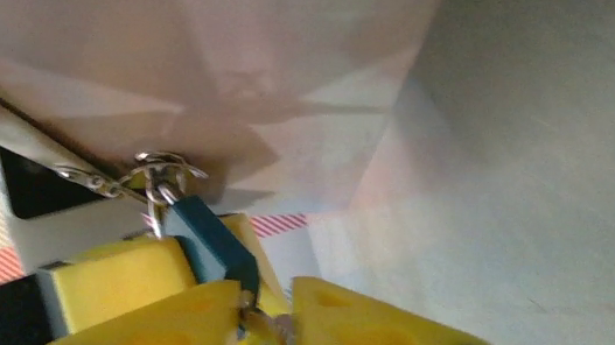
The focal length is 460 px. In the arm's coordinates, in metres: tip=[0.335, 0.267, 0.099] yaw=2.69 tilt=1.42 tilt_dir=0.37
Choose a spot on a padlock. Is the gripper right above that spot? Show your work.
Padlock: pixel (210, 240)
Spot straight below the gripper: (260, 300)
Gap right in the image ≈ -0.014 m
Gap up in the image ≈ -0.001 m
Image right, in the arm's axes = (cos(yaw), sin(yaw)) = (cos(2.69), sin(2.69)) = (-0.900, 0.436)
Image up, in the arm's axes = (-sin(yaw), cos(yaw)) = (-0.436, -0.900)
Move = gap right * image right + gap up * image up = -0.014 * (-0.900, 0.436) + (-0.001) * (-0.436, -0.900) = (0.013, -0.005) m
Goal = tip + move = (0.335, 0.267) + (0.013, -0.005) = (0.348, 0.262) m
Distance to move = sqrt(0.013^2 + (-0.005)^2) = 0.014 m
Lined up (within 0.02 m)? 0.014 < 0.02, so yes
